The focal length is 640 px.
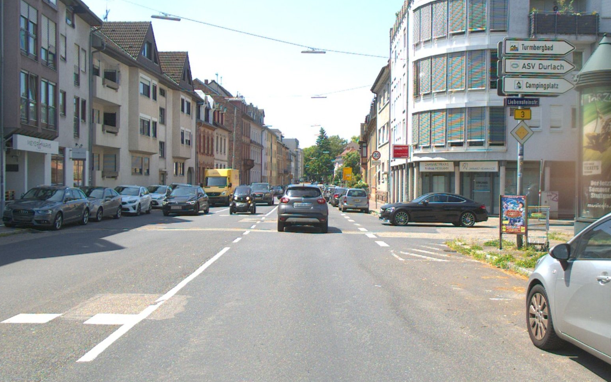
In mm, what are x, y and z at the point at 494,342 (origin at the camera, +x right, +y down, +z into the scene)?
(1911, 1460, 6444)

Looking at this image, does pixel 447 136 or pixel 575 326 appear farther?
pixel 447 136

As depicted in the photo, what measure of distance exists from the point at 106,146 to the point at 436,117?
22.6m

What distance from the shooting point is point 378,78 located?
53178mm

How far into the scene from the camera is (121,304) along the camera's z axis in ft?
26.0

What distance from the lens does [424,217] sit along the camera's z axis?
2684cm

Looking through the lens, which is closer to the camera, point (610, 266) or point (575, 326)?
point (610, 266)

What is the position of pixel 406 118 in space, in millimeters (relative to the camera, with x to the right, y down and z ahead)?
(6133, -4175, 38396)

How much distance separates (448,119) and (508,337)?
27711 mm

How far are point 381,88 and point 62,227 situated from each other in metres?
37.1

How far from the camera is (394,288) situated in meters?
9.75

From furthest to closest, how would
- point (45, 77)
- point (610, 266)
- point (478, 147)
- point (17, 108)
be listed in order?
point (478, 147) → point (45, 77) → point (17, 108) → point (610, 266)

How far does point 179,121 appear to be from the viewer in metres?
57.7

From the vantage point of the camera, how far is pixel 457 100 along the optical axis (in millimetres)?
33087

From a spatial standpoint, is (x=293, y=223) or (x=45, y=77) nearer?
(x=293, y=223)

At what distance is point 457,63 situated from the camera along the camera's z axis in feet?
108

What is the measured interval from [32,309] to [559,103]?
30.2m

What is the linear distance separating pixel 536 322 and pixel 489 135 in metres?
27.0

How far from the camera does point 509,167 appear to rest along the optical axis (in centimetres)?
3261

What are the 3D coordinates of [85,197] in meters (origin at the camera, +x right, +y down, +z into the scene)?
(-8.69, 0.25, 25.23)

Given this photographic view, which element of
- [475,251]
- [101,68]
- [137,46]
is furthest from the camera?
[137,46]

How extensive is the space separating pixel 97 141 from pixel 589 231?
36.8m

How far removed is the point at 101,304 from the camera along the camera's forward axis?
7.91 meters
